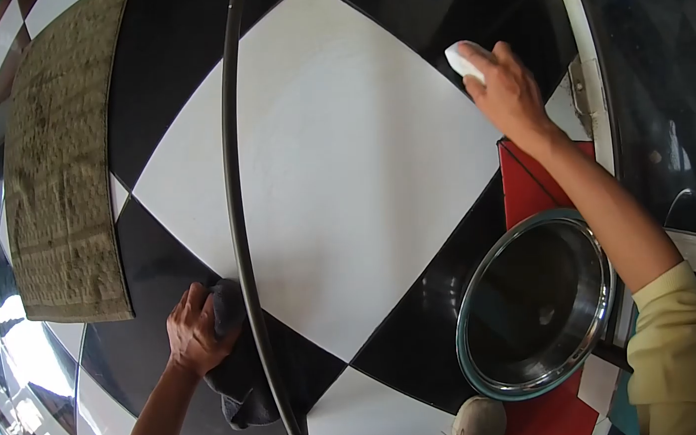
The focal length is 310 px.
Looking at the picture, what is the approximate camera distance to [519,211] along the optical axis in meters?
0.396

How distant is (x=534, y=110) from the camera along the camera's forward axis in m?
0.269

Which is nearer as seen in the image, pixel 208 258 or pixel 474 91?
pixel 474 91

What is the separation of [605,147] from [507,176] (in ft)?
0.675

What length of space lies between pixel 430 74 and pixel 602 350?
526 millimetres

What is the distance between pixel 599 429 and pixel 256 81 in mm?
1117

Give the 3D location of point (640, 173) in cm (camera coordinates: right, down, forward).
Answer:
(47.4, -7.7, 32.8)

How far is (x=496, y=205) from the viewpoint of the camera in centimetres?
40.4

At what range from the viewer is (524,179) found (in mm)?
390

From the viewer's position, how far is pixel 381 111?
0.371m

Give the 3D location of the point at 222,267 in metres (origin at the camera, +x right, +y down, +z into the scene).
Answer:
(-0.171, 0.066, 0.385)

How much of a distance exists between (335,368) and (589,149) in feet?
1.811

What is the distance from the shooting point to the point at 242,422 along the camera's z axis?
0.379 meters

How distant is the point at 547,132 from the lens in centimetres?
26.1

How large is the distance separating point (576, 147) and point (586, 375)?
1.690 feet

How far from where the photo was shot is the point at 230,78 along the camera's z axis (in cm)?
28.3

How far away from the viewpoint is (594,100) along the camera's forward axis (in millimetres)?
368

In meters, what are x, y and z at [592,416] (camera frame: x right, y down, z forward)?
(0.584, 0.514, 0.457)

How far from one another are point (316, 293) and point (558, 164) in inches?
12.61
